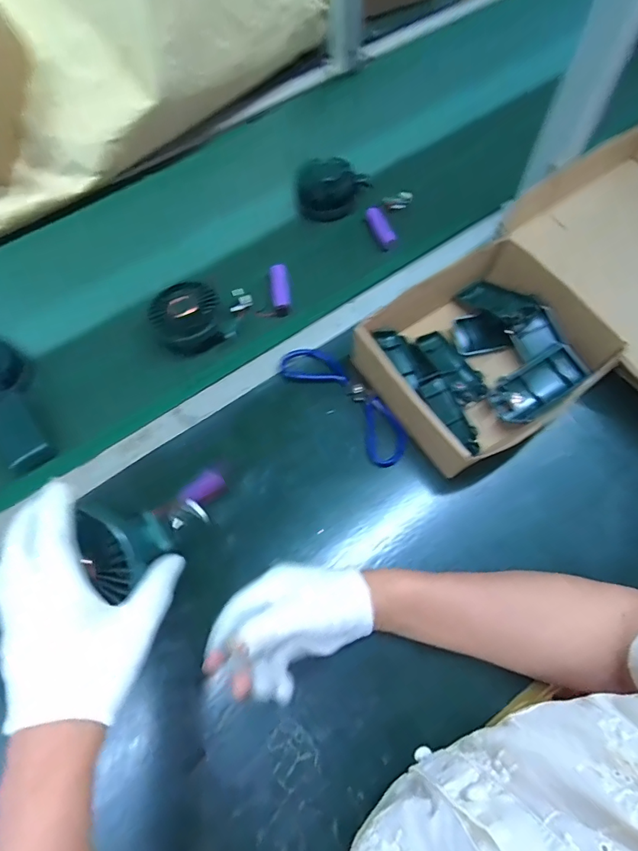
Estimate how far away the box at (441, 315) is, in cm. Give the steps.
Opposite edges: (399, 421), (568, 287)
Physical span ≈ 22.9 cm
Span in pixels = √((568 - 399)² + (421 - 287)²) = 216 px
Focal length ≈ 450 px
Distance = focal length · physical span / span in pixels = 450 · 22.9 / 216 = 47.7 cm
